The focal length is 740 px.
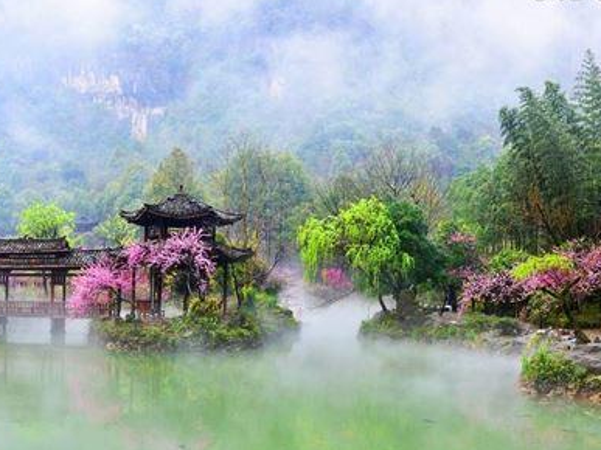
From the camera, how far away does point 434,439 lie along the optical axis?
8.55 m

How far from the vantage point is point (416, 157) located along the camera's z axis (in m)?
37.1

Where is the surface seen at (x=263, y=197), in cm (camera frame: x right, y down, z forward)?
(-172, -124, 3395)

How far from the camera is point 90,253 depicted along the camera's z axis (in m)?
20.5

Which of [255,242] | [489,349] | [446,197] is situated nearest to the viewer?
[489,349]

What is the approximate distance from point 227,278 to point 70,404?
971cm

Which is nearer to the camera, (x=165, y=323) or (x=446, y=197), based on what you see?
(x=165, y=323)

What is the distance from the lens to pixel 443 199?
31.8 meters

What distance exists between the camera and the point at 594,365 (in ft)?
36.4

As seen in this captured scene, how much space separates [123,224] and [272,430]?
27.3 m

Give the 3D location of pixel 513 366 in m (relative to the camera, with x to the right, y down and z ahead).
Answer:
(4.00, 2.68, 14.21)

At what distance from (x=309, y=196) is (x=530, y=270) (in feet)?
74.6

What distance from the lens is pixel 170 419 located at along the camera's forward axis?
30.5 feet

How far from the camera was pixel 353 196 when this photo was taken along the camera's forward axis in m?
30.4

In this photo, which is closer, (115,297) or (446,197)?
(115,297)

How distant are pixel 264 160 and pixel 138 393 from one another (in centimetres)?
2487

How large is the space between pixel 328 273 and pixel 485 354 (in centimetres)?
1375

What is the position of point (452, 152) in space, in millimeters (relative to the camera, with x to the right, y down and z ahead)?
(11188, -5316, 55813)

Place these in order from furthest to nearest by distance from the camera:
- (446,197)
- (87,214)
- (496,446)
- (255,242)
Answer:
(87,214), (446,197), (255,242), (496,446)

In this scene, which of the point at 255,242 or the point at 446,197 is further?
the point at 446,197

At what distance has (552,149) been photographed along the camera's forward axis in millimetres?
18773

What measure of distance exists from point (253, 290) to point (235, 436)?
13787mm

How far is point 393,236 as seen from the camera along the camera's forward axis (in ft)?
61.8
